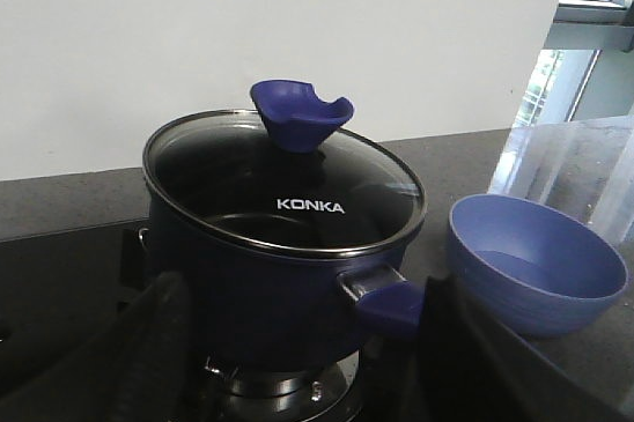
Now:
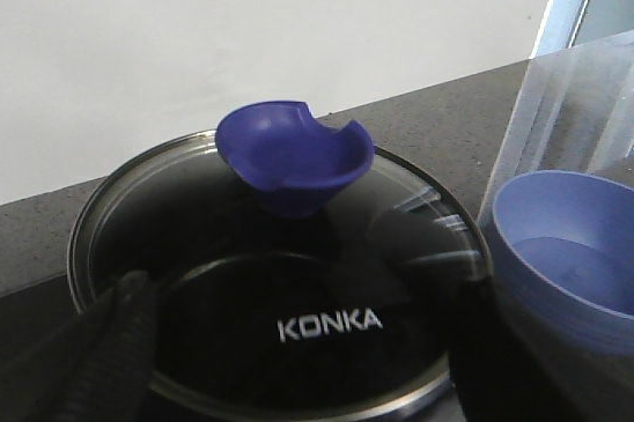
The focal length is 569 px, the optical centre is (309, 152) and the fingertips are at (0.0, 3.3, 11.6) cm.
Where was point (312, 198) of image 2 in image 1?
[309, 134]
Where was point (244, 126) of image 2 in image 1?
[269, 90]
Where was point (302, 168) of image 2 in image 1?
[304, 112]
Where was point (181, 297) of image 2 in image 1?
[212, 192]
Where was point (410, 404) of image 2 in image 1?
[356, 258]
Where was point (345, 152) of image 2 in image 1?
[334, 112]
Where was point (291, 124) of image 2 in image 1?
[301, 94]
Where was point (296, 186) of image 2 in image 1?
[299, 119]
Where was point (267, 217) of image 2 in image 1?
[276, 158]
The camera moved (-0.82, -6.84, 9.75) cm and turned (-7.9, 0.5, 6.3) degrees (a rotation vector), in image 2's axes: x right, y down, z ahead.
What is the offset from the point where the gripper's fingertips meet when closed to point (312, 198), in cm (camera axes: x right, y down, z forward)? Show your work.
In image 1: (309, 134)
Lens distortion: small
Corrected for the turn = (309, 134) rotated by (7.9, -0.5, -6.3) degrees = (298, 55)
Parallax in y = 55 − 198 = -143 px
Pixels from centre = 55 − 152 = -97 px
Depth = (focal length × move down − pixels from centre × move ahead) / parallax = (569 × (-6.84) − (-97) × 9.75) / (-143) = (-3891.96 − (-945.75)) / (-143) = -2946.21 / (-143) = 20.6 cm
Right of the camera = (x − centre x) × depth / focal length = (312 − 309) × 20.6 / 569 = 0.1 cm
Down from the camera = (y − centre y) × depth / focal length = (198 − 152) × 20.6 / 569 = 1.7 cm
From the fingertips = (right, down, depth) − fingertips = (0.1, 1.7, 20.6) − (0.0, 3.3, 11.6) = (0.1, -1.6, 9.0) cm
Between the fingers? no
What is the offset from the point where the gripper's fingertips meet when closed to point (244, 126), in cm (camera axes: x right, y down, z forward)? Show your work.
In image 1: (269, 90)
Lens distortion: small
Corrected for the turn = (269, 90) rotated by (7.9, -0.5, -6.3) degrees = (252, 14)
Parallax in y = 14 − 126 = -112 px
Pixels from centre = 14 − 152 = -138 px
Depth = (focal length × move down − pixels from centre × move ahead) / parallax = (569 × (-6.84) − (-138) × 9.75) / (-112) = (-3891.96 − (-1345.5)) / (-112) = -2546.46 / (-112) = 22.7 cm
Right of the camera = (x − centre x) × depth / focal length = (244 − 309) × 22.7 / 569 = -2.6 cm
Down from the camera = (y − centre y) × depth / focal length = (126 − 152) × 22.7 / 569 = -1.0 cm
From the fingertips = (right, down, depth) − fingertips = (-2.6, -1.0, 22.7) − (0.0, 3.3, 11.6) = (-2.6, -4.3, 11.1) cm
Between the fingers? no
